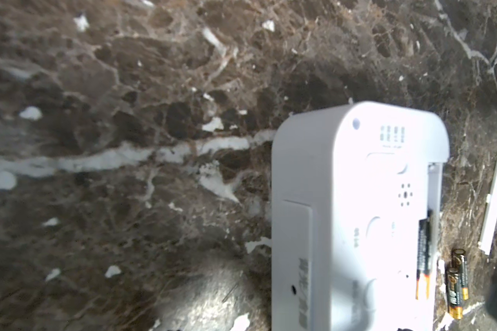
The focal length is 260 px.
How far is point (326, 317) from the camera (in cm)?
9.4
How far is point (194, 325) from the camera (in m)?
0.11
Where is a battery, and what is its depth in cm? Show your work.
Location: (459, 254)
Edge pixels: (457, 248), (463, 299)
Span in pixels = √((463 - 457)² + (299 - 248)²) = 51 px
Physical span ≈ 4.4 cm
Distance from the camera = focal length · physical span / span in pixels = 260 · 4.4 / 51 = 22.4 cm
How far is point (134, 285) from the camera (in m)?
0.10
